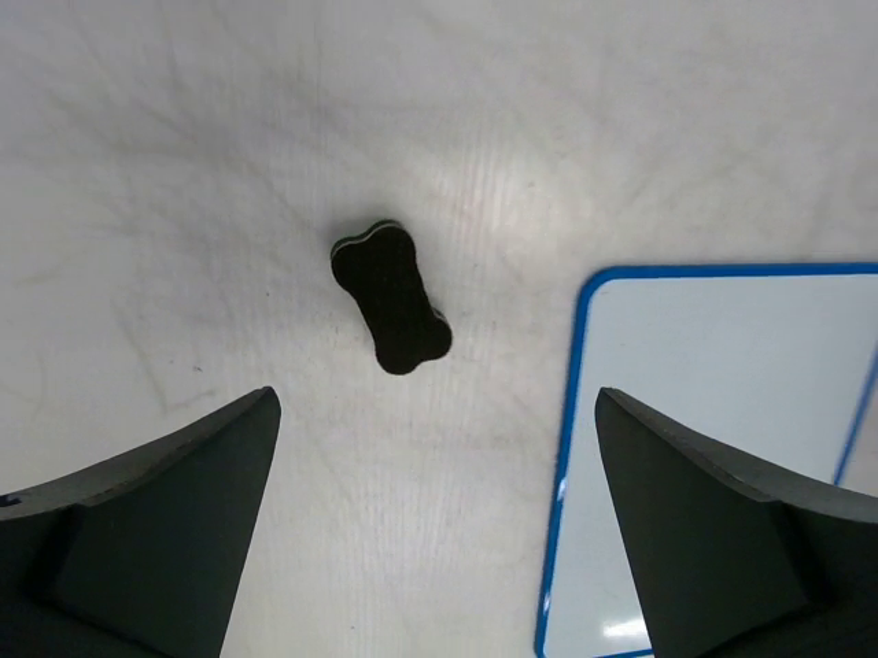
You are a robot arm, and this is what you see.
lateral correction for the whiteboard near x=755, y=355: Right 18.7 centimeters.
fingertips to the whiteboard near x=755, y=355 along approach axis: 11.1 centimeters.
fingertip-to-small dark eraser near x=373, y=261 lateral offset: Left 2.9 centimeters.
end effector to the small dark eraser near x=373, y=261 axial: 9.8 centimeters.
